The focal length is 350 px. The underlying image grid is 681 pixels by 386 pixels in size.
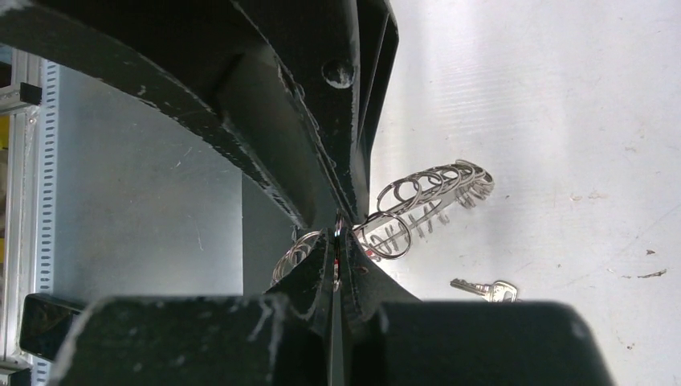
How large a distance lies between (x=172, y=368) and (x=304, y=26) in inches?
2.57

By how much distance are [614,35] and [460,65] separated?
116mm

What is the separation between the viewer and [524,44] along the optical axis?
0.29 m

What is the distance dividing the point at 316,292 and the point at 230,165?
1.131 ft

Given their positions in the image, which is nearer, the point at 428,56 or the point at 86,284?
the point at 428,56

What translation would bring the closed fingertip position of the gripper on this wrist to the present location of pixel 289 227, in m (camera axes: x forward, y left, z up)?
(0.216, 0.053, -0.016)

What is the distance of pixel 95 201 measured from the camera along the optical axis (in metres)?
0.48

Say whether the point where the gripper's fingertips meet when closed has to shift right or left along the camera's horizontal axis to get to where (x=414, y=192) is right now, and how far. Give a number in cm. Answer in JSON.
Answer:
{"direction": "right", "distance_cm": 6.9}

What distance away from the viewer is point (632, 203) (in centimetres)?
26.2

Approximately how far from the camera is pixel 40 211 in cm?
52.2

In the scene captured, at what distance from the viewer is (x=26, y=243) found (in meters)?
0.53

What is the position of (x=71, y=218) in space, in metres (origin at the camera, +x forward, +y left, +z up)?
(0.494, 0.388, -0.032)

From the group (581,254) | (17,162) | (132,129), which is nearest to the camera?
(581,254)

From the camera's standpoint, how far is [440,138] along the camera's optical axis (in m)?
0.32

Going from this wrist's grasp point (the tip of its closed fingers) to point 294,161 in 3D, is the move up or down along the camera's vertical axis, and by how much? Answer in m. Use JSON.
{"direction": "up", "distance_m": 0.032}

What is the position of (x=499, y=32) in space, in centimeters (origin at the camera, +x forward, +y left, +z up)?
(30.3, -14.0, 14.4)

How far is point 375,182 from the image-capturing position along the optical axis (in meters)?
0.34

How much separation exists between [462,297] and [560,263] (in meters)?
0.08

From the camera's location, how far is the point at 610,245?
26.5 cm

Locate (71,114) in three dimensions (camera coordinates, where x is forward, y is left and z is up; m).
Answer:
(0.508, 0.399, 0.120)

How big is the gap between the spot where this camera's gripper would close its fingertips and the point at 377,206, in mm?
181

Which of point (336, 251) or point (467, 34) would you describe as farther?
point (467, 34)

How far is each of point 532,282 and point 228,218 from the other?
309 mm

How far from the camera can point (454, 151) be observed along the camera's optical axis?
1.017 feet

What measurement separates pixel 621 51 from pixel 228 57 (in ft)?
1.03

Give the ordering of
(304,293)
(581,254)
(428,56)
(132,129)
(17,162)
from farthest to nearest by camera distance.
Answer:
(17,162), (132,129), (428,56), (581,254), (304,293)

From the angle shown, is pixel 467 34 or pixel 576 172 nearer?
pixel 576 172
